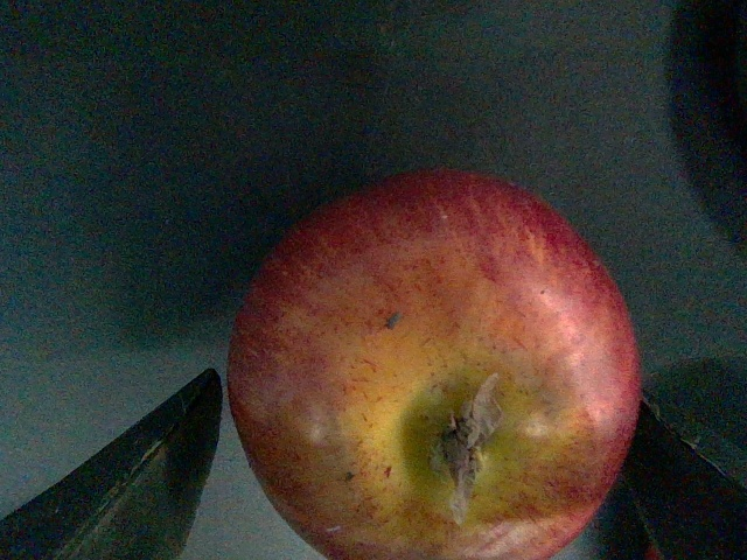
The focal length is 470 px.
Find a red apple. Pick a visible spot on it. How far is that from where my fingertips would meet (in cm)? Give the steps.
Where the fingertips would meet: at (410, 389), depth ~ 10.0 cm
Red apple: at (432, 351), depth ~ 6.5 cm
Ahead = object depth - fingertip depth = 6.5 - 10.0 = -3.5 cm
Right of the fingertips ~ 0.0 cm
Down from the fingertips ~ -1.3 cm
Distance = sqrt(ahead**2 + right**2 + down**2) = sqrt((-3.5)**2 + 0.0**2 + (-1.3)**2) = 3.7 cm
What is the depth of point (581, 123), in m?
0.117
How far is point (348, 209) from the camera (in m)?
0.070
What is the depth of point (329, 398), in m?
0.064
